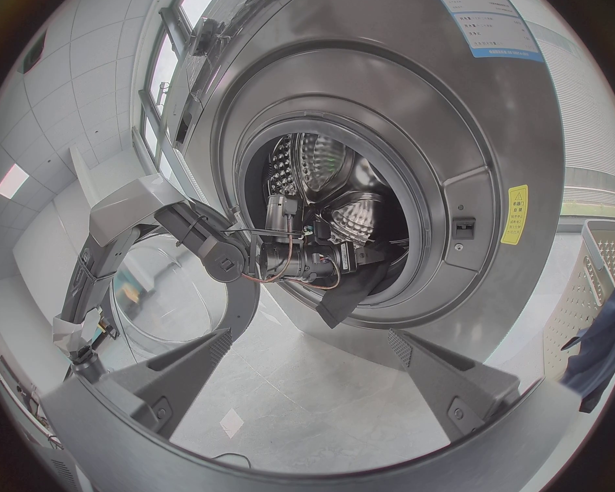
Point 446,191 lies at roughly 117 mm from the camera.
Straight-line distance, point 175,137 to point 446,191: 479 mm.
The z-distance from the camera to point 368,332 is 308 mm.
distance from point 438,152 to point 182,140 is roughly 442 mm
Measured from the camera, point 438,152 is 104 mm away.
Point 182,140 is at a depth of 277 mm.
